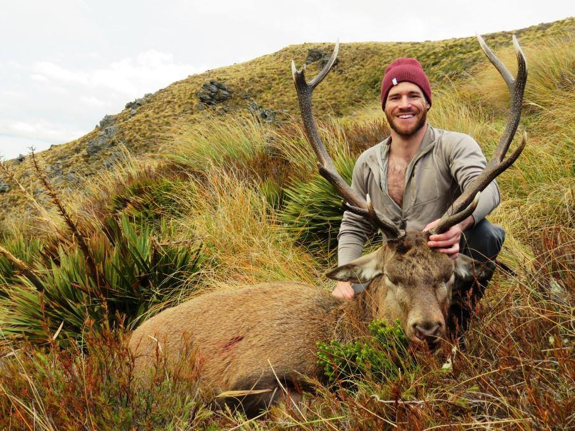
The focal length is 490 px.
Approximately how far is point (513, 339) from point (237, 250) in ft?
14.0

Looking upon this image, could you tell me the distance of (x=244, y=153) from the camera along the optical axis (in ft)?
30.9

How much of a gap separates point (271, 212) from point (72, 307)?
135 inches

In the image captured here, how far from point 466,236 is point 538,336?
1.28m

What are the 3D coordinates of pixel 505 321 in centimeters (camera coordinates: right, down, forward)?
(124, 60, 280)

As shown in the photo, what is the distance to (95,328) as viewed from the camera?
15.1 ft

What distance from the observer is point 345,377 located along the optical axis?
3208 millimetres

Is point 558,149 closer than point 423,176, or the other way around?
point 423,176

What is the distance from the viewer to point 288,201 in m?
7.11

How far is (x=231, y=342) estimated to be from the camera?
370 cm

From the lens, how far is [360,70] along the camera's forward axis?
43.8m

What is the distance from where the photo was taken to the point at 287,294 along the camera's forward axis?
4.03 metres

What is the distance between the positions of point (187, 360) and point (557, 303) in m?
2.26

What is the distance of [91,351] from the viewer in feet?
9.08

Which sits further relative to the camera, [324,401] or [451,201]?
[451,201]

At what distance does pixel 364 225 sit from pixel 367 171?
50 centimetres

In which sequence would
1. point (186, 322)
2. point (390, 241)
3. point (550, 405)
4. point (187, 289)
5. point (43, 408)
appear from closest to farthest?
1. point (550, 405)
2. point (43, 408)
3. point (390, 241)
4. point (186, 322)
5. point (187, 289)

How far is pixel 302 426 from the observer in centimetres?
263

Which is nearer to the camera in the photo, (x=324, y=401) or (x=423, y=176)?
(x=324, y=401)

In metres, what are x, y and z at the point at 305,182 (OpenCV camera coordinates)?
(0.28, -0.51, 7.42)

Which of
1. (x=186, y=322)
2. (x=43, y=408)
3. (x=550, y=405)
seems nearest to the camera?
(x=550, y=405)

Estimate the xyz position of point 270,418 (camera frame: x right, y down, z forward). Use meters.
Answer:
(-0.11, 1.31, 3.16)

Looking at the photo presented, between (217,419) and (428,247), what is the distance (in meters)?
1.77
